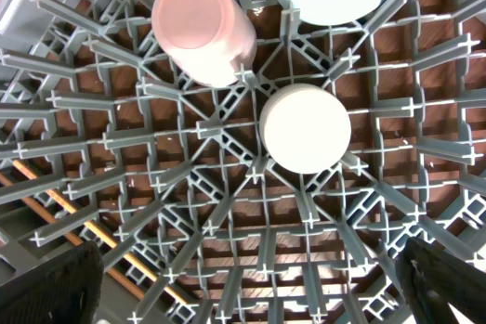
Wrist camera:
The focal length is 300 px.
Prompt: Estimate the distance from the fingertips to the pink cup. A rough figure will do. Spell it out.
Response: fifteen centimetres

